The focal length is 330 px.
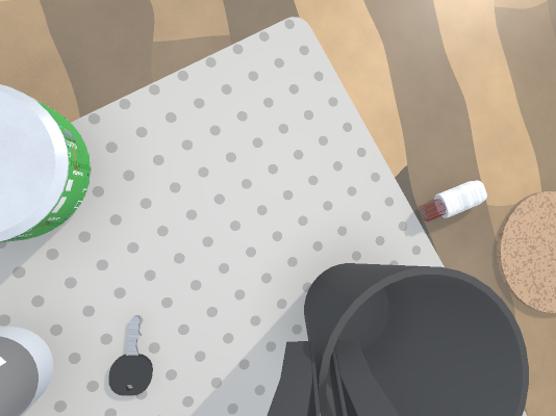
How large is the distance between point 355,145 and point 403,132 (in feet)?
0.13

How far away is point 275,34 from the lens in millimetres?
228

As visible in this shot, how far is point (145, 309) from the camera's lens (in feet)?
0.71

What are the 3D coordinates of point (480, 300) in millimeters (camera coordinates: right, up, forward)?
(89, -40, 139)

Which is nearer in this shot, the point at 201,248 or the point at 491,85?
the point at 201,248

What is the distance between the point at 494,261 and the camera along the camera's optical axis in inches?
9.56

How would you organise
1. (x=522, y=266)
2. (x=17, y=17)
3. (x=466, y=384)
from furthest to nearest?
(x=522, y=266)
(x=17, y=17)
(x=466, y=384)

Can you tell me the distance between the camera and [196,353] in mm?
218

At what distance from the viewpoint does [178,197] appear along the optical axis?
21.9 cm

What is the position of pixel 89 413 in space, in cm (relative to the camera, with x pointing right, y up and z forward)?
(-11.6, -12.6, 21.1)

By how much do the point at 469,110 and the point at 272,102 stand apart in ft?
0.50

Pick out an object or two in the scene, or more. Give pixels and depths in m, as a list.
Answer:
- key (131, 366): 0.211 m
- coaster (550, 252): 0.244 m
- cup (424, 352): 0.188 m
- plug (454, 201): 0.226 m
- can (19, 165): 0.177 m

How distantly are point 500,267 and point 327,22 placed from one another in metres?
0.23

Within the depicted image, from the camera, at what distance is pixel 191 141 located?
8.68 inches

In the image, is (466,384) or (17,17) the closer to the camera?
(466,384)

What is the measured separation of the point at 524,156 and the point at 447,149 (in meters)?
0.07

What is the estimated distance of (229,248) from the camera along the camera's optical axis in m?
0.22

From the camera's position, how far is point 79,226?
213 mm
